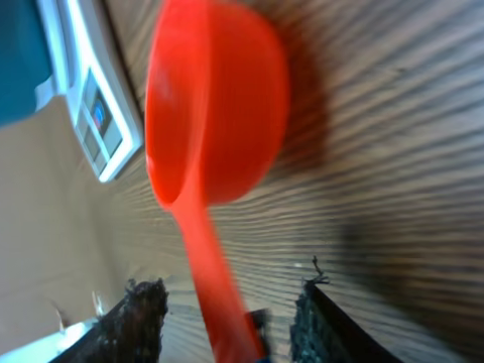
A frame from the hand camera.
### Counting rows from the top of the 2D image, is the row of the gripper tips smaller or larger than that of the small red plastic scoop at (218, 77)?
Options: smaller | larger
larger

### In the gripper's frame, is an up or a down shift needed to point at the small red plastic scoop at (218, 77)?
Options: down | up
up

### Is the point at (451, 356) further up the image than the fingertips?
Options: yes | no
no

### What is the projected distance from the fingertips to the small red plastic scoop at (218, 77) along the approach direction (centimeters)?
1.3 centimeters.

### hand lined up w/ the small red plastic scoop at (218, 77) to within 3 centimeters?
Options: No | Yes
No

